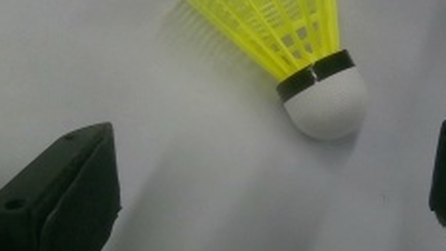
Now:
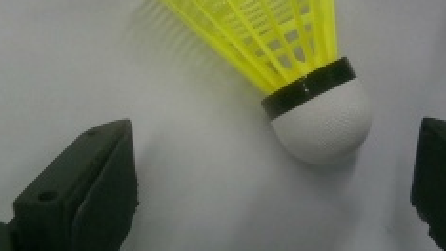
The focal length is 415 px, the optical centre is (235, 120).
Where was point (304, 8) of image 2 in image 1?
[312, 9]
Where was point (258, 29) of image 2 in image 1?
[276, 28]
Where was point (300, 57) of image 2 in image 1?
[308, 49]
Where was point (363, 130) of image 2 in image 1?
[361, 109]
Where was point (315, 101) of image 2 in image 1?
[320, 85]
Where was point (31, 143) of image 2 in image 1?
[85, 119]
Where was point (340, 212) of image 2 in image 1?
[342, 181]
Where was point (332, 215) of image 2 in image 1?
[335, 184]
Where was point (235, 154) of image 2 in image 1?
[253, 133]
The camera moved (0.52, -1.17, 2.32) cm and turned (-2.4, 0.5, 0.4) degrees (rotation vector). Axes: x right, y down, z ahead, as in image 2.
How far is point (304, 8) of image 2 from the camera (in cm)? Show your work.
Match in image 1: (312, 9)
Lens distortion: small
With the camera's turn undone = (312, 9) rotated by (2.4, -0.5, -0.4) degrees = (308, -10)
Shift in y = -10 - 8 = -18 px
Pixels from centre = -10 - 120 = -130 px
Depth = (focal length * move down - pixels from centre * move ahead) / shift = (415 * (-1.17) - (-130) * 2.32) / (-18) = (-485.55 - (-301.6)) / (-18) = -183.95 / (-18) = 10.2 cm
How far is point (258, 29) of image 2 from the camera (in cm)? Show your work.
Match in image 1: (276, 28)
Lens distortion: small
With the camera's turn undone = (276, 28) rotated by (2.4, -0.5, -0.4) degrees = (272, 9)
Shift in y = 9 - 29 = -20 px
Pixels from centre = 9 - 120 = -111 px
Depth = (focal length * move down - pixels from centre * move ahead) / shift = (415 * (-1.17) - (-111) * 2.32) / (-20) = (-485.55 - (-257.52)) / (-20) = -228.03 / (-20) = 11.4 cm
